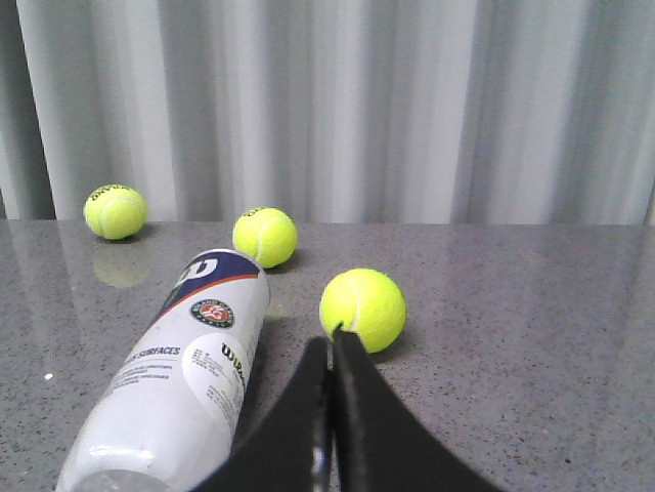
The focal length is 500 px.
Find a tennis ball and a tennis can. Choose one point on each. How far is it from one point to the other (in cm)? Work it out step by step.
Tennis ball: pixel (363, 309), depth: about 36.8 cm
Tennis can: pixel (175, 384), depth: about 25.0 cm
Gap across the image: about 10.4 cm
Depth gap = 36.8 - 25.0 = 11.8 cm
Straight-line distance = sqrt(gap across the image^2 + depth gap^2) = sqrt(10.4^2 + 11.8^2) = 15.7 cm
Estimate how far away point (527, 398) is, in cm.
35.4
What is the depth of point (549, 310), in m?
0.471
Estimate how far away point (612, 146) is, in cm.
67.4
